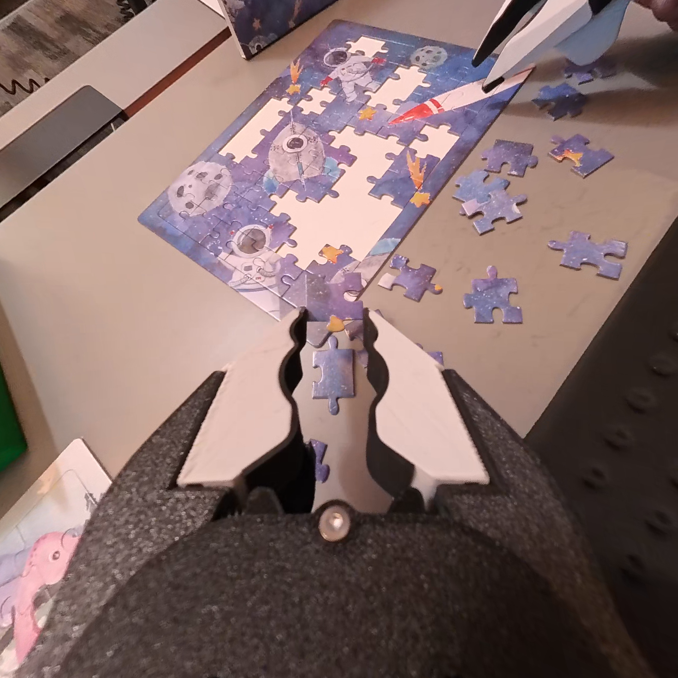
**Please identify which of the spot at pixel 662,258 and the spot at pixel 388,183 is nearest the camera.**
the spot at pixel 662,258

**Distance of the spot at pixel 53,256 from the lens? I need it in millimetres.**
259 mm

**Give an estimate of the distance between the spot at pixel 388,183 and the spot at pixel 486,522. I need it in millimetres.**
231 mm

**Is the spot at pixel 54,5 nearer the camera than the spot at pixel 486,522, or is it the reverse?**
the spot at pixel 486,522

**Which object has the greater depth, the spot at pixel 624,65 or the spot at pixel 267,67?**
the spot at pixel 267,67

**Please estimate how far the spot at pixel 624,65 lies from the spot at pixel 54,5. I need it in millimetres.**
3713 mm

**Give an estimate of the distance between the spot at pixel 53,256 and the spot at pixel 267,67. I need it in millimetres.**
281 mm

